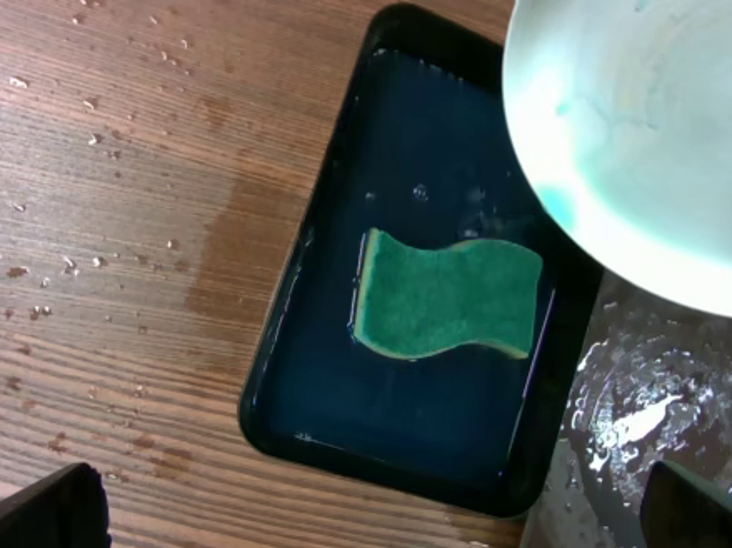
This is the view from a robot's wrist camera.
Moving straight along its axis, the tool tip reaches the level of the green sponge after 9 inches.
Relative to the end effector, the green sponge falls on the right.
